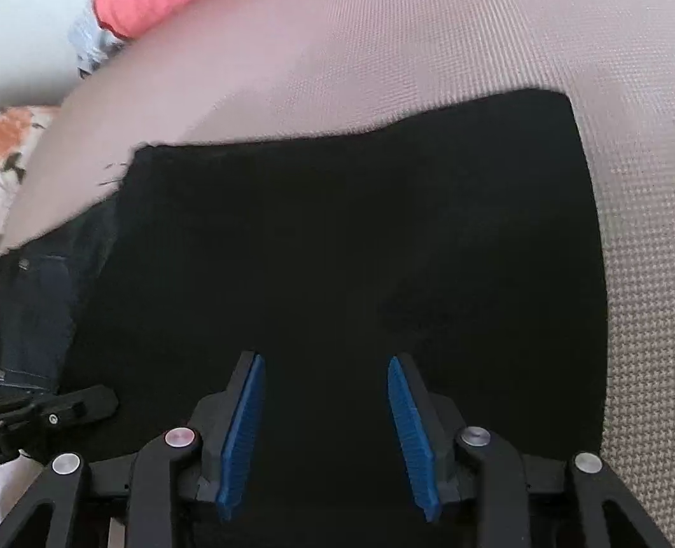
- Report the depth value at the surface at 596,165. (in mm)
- 131 mm
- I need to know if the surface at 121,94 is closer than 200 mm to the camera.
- no
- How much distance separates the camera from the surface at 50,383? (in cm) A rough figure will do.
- 24 cm
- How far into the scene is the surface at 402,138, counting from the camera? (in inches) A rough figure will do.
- 7 in
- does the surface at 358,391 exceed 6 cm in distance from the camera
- yes
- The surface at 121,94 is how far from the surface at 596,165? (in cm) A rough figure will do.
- 49 cm
